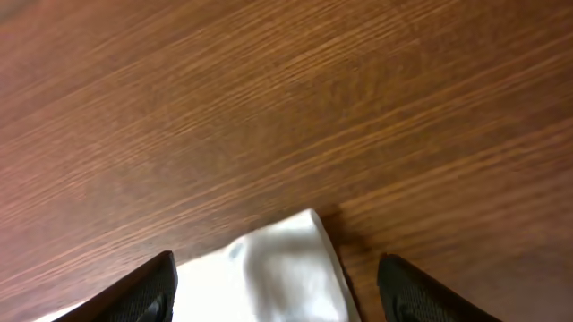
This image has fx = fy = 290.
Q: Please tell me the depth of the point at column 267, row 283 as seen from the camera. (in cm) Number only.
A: 11.4
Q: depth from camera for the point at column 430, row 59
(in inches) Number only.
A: 4.7
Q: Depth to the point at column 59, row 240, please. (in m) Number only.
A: 0.153
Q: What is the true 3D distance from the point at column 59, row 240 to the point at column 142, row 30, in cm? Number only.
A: 13.0
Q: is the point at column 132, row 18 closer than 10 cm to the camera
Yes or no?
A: no
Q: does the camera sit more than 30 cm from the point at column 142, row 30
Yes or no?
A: no
